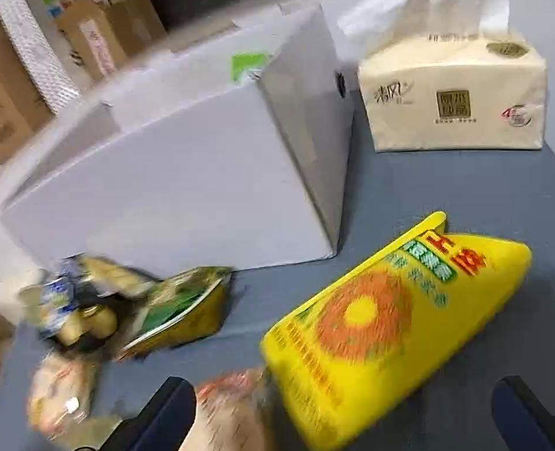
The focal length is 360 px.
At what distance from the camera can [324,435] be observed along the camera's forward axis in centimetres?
12.3

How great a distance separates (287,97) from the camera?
174 mm

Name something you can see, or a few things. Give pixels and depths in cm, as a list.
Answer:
- yellow packet [393, 323]: 14.4 cm

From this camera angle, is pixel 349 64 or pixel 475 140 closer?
pixel 475 140

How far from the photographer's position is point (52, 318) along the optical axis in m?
0.204

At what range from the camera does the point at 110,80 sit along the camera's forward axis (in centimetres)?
48.2

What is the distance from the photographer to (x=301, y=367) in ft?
0.506

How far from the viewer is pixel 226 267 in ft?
0.786

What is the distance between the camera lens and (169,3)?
0.839m

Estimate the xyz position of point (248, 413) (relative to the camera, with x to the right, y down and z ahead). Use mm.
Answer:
(-16, 86, 150)

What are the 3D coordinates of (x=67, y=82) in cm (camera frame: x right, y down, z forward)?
(-51.7, -35.8, 70.5)

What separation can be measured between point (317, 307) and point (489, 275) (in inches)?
3.42

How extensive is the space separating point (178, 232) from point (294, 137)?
100 millimetres

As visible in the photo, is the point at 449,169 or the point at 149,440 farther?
the point at 449,169

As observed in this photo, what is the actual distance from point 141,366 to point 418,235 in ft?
0.642

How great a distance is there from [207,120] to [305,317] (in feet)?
0.360

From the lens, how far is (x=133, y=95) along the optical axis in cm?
39.0

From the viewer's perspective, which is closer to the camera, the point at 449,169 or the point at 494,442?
the point at 494,442
